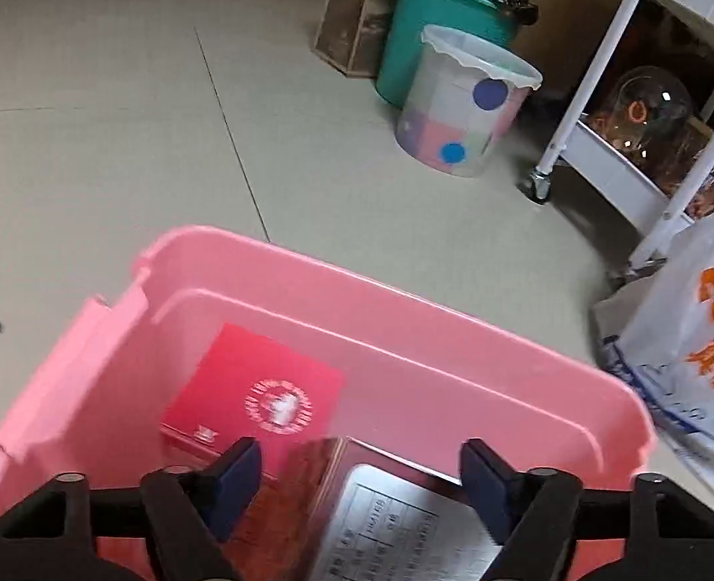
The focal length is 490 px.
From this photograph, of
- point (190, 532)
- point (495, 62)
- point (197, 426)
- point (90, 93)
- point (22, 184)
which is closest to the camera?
point (190, 532)

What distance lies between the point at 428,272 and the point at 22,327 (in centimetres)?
39.5

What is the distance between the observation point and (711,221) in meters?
0.388

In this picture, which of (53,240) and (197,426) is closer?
(197,426)

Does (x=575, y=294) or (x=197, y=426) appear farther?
(x=575, y=294)

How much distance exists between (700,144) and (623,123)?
133 mm

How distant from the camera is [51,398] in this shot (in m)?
0.152

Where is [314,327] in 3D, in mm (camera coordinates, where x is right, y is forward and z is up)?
(-22, 249, -18)

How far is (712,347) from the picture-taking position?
0.380 meters

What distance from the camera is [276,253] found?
230mm

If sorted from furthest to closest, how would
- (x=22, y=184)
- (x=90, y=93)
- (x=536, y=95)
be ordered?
(x=536, y=95), (x=90, y=93), (x=22, y=184)

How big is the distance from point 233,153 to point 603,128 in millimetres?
514

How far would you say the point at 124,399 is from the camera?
0.634ft

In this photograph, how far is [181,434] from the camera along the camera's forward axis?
193 mm

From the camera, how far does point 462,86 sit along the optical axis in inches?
23.95

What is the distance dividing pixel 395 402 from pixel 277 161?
1.368 ft

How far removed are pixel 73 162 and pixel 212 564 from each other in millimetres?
563

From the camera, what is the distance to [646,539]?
63 mm

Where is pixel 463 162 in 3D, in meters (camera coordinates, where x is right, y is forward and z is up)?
(0.154, 0.691, 0.187)

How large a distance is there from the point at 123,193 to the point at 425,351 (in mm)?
388

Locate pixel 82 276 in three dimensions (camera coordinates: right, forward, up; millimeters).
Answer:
(-238, 383, 16)

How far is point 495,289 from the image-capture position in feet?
1.747
